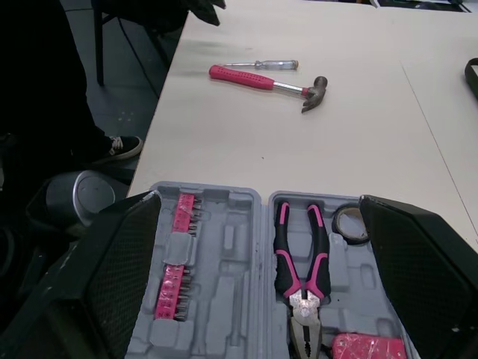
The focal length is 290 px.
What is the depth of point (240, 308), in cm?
25.5
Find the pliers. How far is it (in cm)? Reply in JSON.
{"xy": [304, 319], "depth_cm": 24.9}
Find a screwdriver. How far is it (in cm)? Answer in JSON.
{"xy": [281, 63], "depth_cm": 48.3}
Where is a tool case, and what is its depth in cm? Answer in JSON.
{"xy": [423, 276], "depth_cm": 6.7}
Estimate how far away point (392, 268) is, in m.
0.081
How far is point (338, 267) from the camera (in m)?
0.279
